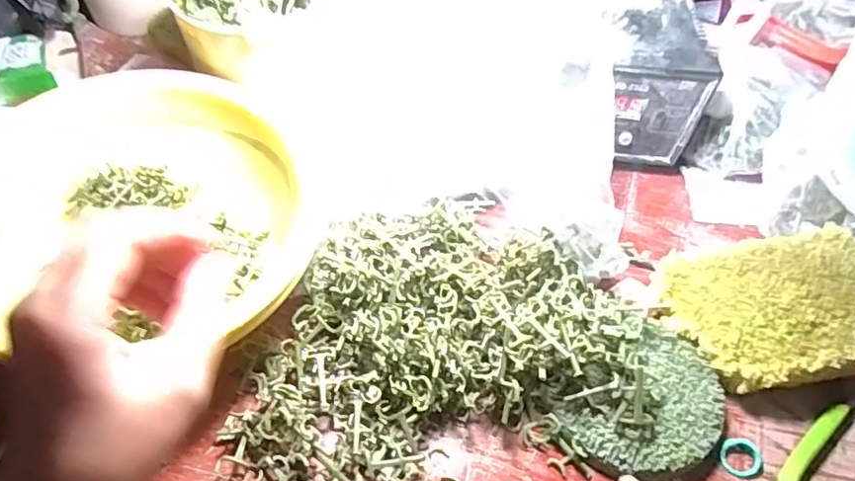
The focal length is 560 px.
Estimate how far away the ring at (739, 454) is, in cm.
33.6
